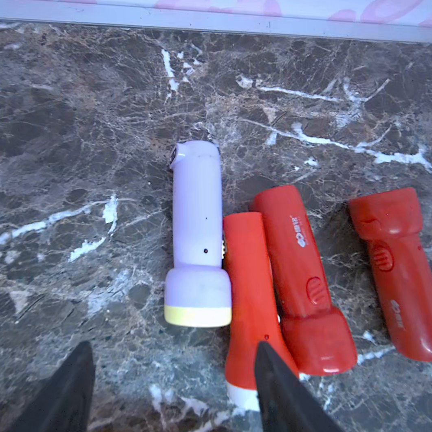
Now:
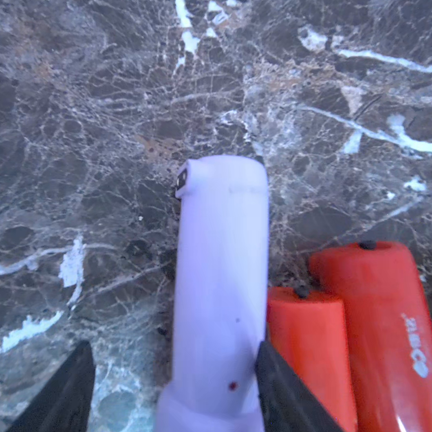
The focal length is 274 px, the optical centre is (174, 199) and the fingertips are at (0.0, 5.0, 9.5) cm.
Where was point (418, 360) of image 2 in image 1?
[299, 238]
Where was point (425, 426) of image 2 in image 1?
[305, 273]
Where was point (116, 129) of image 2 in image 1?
[133, 133]
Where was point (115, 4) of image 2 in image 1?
[130, 65]
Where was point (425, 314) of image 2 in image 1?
[304, 217]
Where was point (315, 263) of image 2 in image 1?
[251, 205]
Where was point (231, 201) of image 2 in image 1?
[199, 161]
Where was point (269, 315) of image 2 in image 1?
[224, 225]
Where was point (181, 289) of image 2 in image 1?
[175, 208]
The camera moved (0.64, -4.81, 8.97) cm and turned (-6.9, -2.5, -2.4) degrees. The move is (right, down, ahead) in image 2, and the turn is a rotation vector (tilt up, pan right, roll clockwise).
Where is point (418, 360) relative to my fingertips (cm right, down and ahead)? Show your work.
In image 1: (299, 238)
Lens distortion: small
Without the rotation = (299, 238) rotated by (6.9, 2.5, 2.4) degrees = (311, 211)
Disparity in y = 211 - 360 = -149 px
Pixels from centre = 211 - 199 = 12 px
Depth = (focal length × move down - pixels from centre × move ahead) / disparity = (274 × (-4.81) - 12 × 8.97) / (-149) = (-1317.94 - 107.64) / (-149) = -1425.58 / (-149) = 9.6 cm
Right of the camera ≈ 8.6 cm
Down from the camera ≈ 5.3 cm
Offset = (right, down, depth) - fingertips = (8.6, 5.3, 9.6) - (0.0, 5.0, 9.5) = (8.6, 0.3, 0.1) cm
Would the fingertips close on that exact spot? no
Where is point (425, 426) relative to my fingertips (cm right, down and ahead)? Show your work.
In image 1: (305, 273)
Lens distortion: small
Without the rotation = (305, 273) rotated by (6.9, 2.5, 2.4) degrees = (314, 245)
Disparity in y = 245 - 426 = -181 px
Pixels from centre = 245 - 199 = 46 px
Depth = (focal length × move down - pixels from centre × move ahead) / disparity = (274 × (-4.81) - 46 × 8.97) / (-181) = (-1317.94 - 412.62) / (-181) = -1730.56 / (-181) = 9.6 cm
Right of the camera ≈ 8.8 cm
Down from the camera ≈ 7.4 cm
Offset = (right, down, depth) - fingertips = (8.8, 7.4, 9.6) - (0.0, 5.0, 9.5) = (8.8, 2.4, 0.1) cm
Would the fingertips close on that exact spot? no
